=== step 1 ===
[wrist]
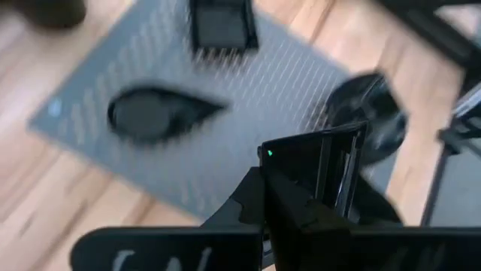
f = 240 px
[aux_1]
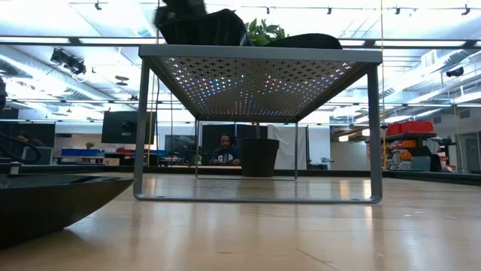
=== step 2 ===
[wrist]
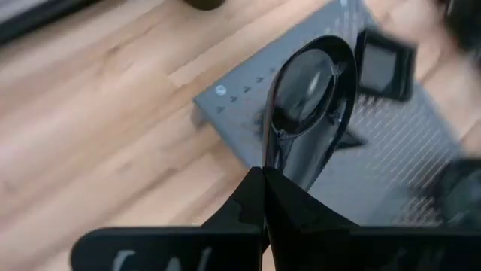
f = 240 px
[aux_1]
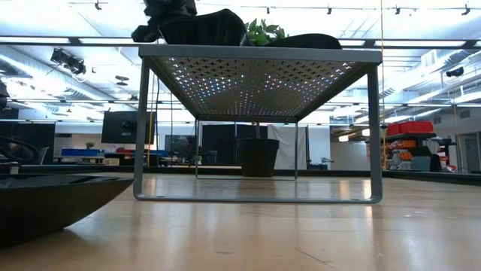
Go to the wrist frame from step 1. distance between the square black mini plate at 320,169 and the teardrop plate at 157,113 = 5.5 inches.
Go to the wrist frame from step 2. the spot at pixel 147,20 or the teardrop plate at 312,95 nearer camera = The teardrop plate at 312,95.
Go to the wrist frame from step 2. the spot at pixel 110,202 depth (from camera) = 12.2 inches.
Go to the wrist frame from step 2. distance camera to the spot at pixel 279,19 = 15.6 inches.
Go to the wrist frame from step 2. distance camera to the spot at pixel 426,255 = 1.4 inches.
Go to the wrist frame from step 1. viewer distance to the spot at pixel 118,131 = 7.9 inches.
